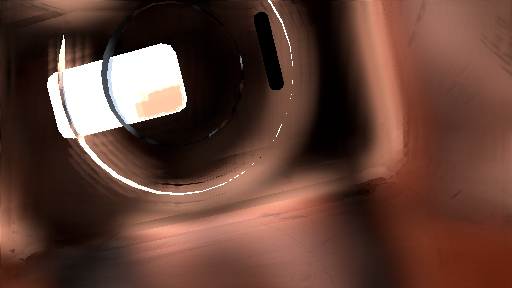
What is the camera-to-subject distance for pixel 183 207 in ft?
0.20

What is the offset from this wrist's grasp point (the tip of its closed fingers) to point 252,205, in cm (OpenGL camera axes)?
(-0.2, 0.0, 10.2)

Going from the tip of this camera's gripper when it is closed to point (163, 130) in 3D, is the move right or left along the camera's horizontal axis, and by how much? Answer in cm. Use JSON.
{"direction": "left", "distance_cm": 1.7}

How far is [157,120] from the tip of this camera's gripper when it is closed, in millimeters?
99

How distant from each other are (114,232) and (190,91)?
27 mm

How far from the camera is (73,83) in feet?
0.21

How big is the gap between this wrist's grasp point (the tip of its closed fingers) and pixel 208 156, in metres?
0.10

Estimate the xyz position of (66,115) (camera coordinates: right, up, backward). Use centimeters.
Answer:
(-3.3, 0.5, -6.3)

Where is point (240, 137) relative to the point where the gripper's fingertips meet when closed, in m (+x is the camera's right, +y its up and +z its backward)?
(-0.004, 0.011, 0.097)

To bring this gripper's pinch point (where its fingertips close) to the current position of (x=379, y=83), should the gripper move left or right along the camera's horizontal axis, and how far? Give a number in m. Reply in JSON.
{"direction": "right", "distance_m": 0.018}

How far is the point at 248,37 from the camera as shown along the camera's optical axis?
0.06 m

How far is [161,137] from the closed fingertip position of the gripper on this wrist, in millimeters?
98

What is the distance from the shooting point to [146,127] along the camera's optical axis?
0.208ft

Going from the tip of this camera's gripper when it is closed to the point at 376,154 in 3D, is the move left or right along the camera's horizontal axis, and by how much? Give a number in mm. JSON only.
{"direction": "right", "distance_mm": 18}

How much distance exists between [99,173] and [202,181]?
0.75 inches

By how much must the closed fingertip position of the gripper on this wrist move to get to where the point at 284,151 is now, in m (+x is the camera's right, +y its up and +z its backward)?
(0.004, 0.009, 0.098)

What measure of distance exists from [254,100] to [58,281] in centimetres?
3.9
